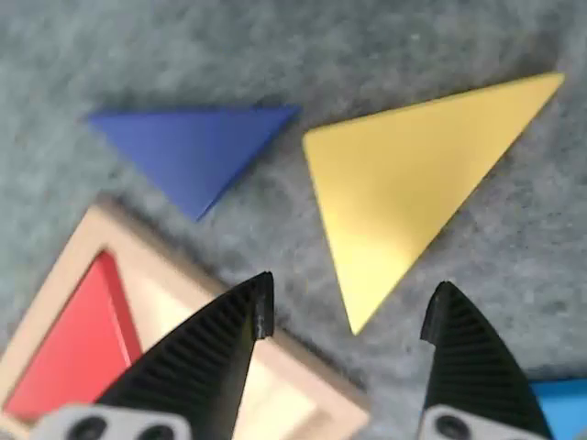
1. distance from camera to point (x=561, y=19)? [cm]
10.4
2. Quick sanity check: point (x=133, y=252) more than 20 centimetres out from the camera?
No.
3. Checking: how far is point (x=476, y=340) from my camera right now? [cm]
9.5
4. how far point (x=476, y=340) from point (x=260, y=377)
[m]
0.101
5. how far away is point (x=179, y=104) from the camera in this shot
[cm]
13.3
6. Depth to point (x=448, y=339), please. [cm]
9.6
